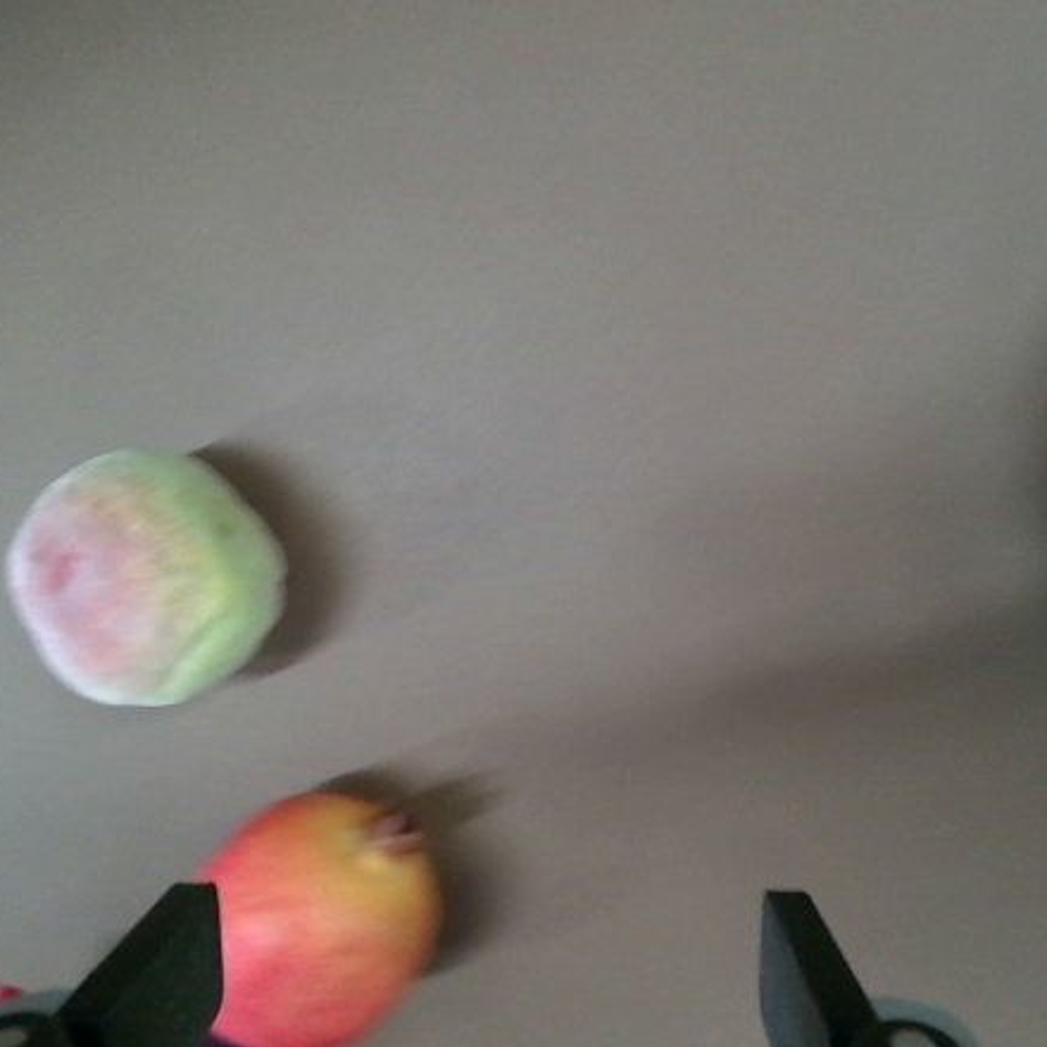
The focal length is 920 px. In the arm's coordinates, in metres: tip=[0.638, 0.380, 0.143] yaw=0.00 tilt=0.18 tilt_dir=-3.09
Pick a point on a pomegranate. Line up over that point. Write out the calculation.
Pomegranate: pixel (322, 924)
Where the gripper would land: (604, 700)
Gap right in the picture ≈ -0.074 m
Gap up in the picture ≈ -0.053 m
Picture right, in the arm's axes = (cos(yaw), sin(yaw)) = (cos(0.00), sin(0.00)) = (1.000, 0.000)
Picture up, in the arm's axes = (-sin(yaw), cos(yaw)) = (0.000, 1.000)
Move = gap right × picture right + gap up × picture up = -0.074 × (1.000, 0.000) + (-0.053) × (0.000, 1.000) = (-0.074, -0.053) m
Goal = tip + move = (0.638, 0.380) + (-0.074, -0.053) = (0.564, 0.327) m
Distance to move = √((-0.074)² + (-0.053)²) = 0.091 m
Lined up already (within 0.02 m)? 0.091 ≥ 0.02, so no
